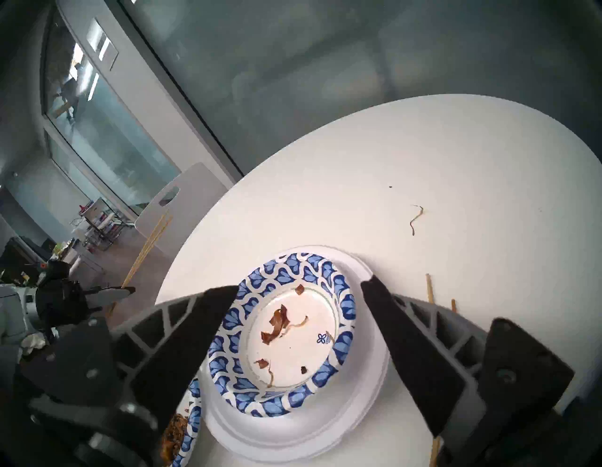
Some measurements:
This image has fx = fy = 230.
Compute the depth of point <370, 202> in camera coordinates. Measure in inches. 15.1 inches
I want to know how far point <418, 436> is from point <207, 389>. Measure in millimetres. 236 millimetres
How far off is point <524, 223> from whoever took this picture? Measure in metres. 0.224 metres
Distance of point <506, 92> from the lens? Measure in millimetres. 509 millimetres
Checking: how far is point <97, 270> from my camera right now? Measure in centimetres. 338.5 centimetres
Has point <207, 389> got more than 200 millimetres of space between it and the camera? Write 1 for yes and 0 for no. 1
